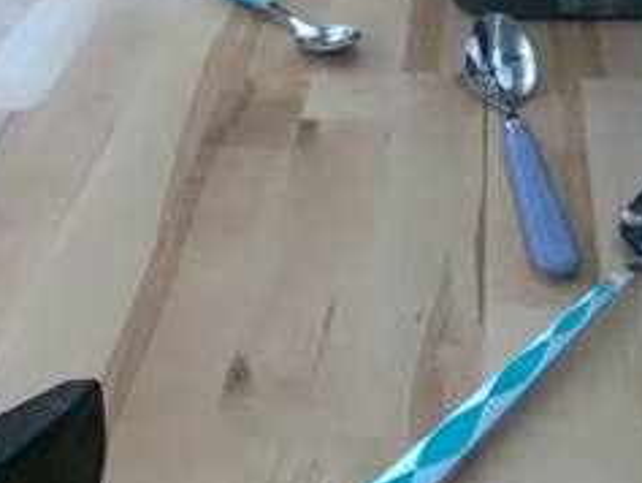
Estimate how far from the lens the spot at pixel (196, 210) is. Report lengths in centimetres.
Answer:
~37.2 centimeters
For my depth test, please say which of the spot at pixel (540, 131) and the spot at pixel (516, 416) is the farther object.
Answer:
The spot at pixel (540, 131)
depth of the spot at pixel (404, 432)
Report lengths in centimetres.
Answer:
~28.4 centimeters
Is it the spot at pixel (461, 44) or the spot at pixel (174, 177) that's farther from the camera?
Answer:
The spot at pixel (461, 44)
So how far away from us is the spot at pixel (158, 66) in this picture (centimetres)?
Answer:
~46.0 centimeters
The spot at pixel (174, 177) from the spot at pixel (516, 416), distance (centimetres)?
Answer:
~18.7 centimeters
